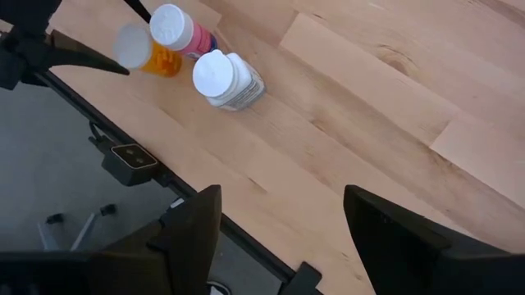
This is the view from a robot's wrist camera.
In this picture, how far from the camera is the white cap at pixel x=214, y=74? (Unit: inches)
9.1 in.
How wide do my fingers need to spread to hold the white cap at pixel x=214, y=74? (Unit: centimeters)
3.9 cm.
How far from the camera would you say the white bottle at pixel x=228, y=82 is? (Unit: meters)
0.229 m.
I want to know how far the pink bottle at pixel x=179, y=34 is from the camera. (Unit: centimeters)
24.7 cm.
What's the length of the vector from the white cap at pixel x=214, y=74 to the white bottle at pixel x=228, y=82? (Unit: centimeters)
1.4 cm.
